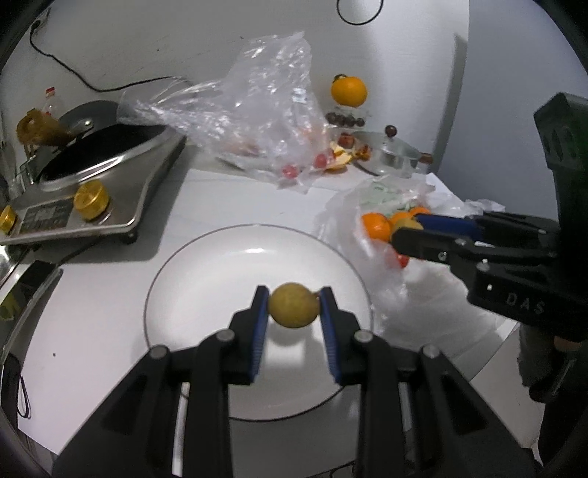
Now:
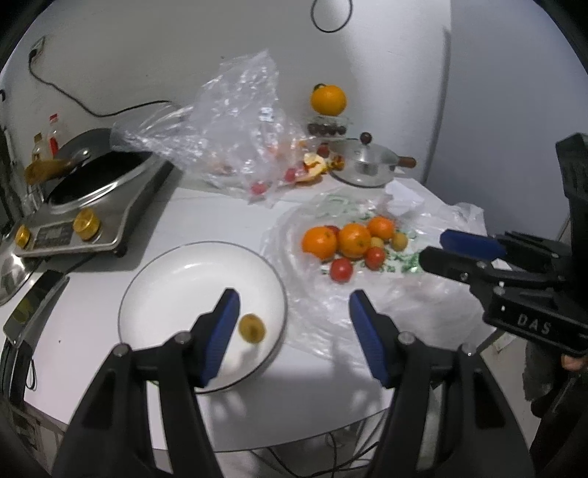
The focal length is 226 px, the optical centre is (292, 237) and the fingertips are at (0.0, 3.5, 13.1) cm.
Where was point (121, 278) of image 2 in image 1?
[130, 270]
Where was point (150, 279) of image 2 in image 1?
[185, 268]
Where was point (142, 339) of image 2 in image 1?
[174, 340]
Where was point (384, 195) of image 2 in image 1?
[425, 186]
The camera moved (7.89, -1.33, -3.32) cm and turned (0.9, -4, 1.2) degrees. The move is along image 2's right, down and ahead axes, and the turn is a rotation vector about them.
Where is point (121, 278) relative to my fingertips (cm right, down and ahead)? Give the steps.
In image 1: (130, 270)
Lens distortion: too large to triangulate
Estimated depth ≈ 24.1 cm
Right of the camera ≈ -23.7 cm
Down from the camera ≈ 5.7 cm
Offset = (right, down, depth) - fingertips = (-23.7, 5.7, 24.1) - (0.0, 3.5, 13.1) = (-23.7, 2.2, 11.0) cm
If I closed now, would that point be between the fingertips? no
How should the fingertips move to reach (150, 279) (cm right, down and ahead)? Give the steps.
In image 1: (185, 268)
Lens distortion: too large to triangulate
Estimated depth ≈ 21.9 cm
Right of the camera ≈ -16.4 cm
Down from the camera ≈ 4.9 cm
Offset = (right, down, depth) - fingertips = (-16.4, 4.9, 21.9) - (0.0, 3.5, 13.1) = (-16.4, 1.4, 8.8) cm
If I closed now, would that point be between the fingertips? no
